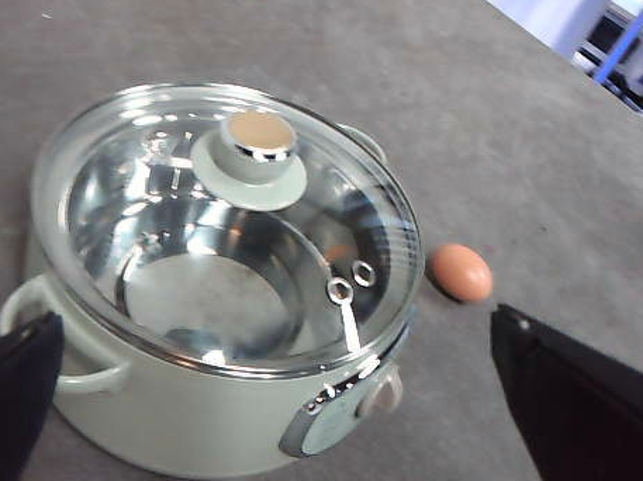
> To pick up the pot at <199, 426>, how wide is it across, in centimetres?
21.5 centimetres
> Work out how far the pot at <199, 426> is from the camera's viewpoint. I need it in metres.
0.338 metres
